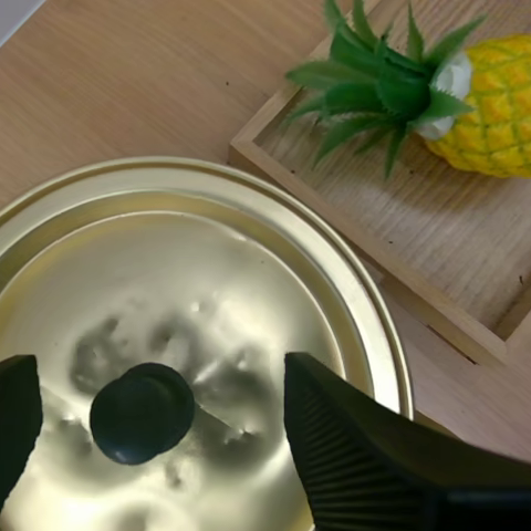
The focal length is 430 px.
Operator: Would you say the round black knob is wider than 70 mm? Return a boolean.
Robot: False
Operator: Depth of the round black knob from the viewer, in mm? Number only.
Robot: 115
